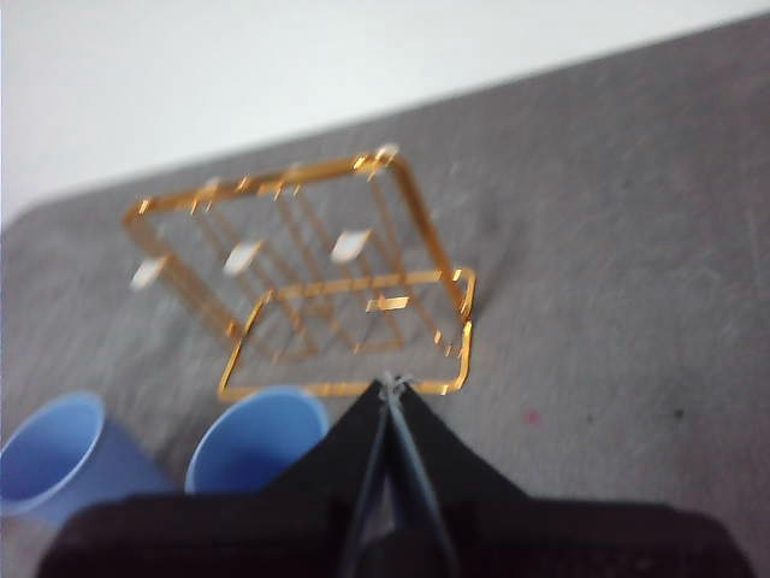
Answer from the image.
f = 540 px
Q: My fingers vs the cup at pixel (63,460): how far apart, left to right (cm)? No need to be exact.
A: left: 24
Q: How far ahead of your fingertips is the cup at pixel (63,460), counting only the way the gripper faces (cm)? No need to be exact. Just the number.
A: 20
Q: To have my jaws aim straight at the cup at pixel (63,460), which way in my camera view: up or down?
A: down
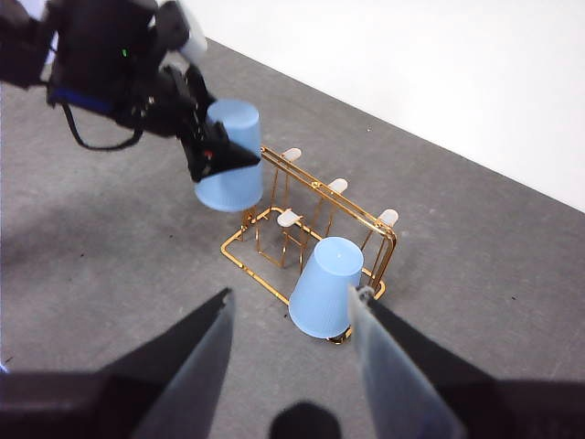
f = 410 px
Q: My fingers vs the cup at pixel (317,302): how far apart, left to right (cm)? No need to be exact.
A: right: 2
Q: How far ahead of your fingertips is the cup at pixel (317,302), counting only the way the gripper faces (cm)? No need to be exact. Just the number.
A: 28
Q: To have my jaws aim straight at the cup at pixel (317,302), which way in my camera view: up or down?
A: down
